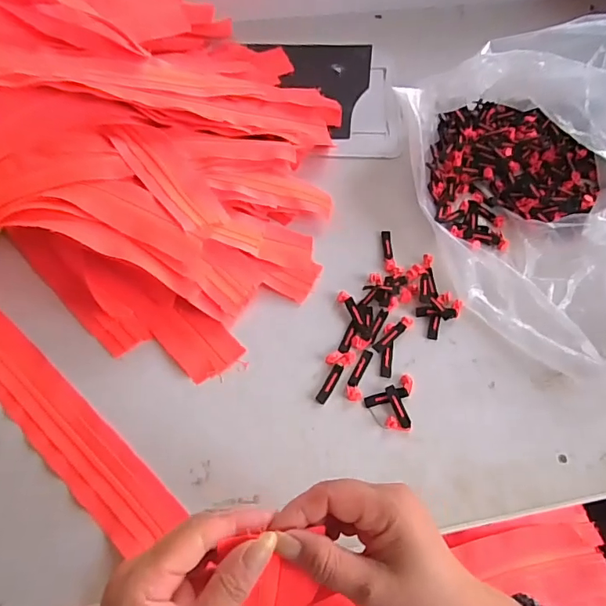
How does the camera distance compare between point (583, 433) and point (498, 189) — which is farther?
point (498, 189)

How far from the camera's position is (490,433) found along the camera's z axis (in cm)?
46.5

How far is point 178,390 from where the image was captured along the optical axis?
0.508 m

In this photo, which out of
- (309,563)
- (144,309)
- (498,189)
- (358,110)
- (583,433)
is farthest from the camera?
(358,110)

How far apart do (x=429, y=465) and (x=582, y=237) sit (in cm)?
35.3

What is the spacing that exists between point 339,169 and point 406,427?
15.68 inches

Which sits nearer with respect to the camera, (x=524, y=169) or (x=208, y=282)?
(x=208, y=282)

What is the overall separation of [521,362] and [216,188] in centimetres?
40.6

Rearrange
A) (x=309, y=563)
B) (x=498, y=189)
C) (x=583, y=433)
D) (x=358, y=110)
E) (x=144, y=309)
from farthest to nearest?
(x=358, y=110) > (x=498, y=189) > (x=144, y=309) > (x=583, y=433) > (x=309, y=563)

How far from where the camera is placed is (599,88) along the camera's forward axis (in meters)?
0.524

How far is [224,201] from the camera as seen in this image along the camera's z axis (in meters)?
0.600

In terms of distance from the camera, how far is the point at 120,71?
63.8 cm

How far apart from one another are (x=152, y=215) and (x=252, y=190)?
0.127m

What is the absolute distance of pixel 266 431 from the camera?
48.1 cm

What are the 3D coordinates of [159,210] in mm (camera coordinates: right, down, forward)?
(-157, -101, 555)

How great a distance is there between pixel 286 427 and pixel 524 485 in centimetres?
24.4

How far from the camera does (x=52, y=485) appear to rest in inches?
18.12

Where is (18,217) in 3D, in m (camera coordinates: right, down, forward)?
(-0.293, -0.086, 0.533)

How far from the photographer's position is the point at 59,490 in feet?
1.500

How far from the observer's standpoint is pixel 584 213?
23.10 inches

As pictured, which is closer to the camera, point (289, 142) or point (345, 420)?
point (345, 420)

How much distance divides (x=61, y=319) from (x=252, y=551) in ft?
1.388

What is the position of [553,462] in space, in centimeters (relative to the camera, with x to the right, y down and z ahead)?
(25.2, 16.0, 44.3)
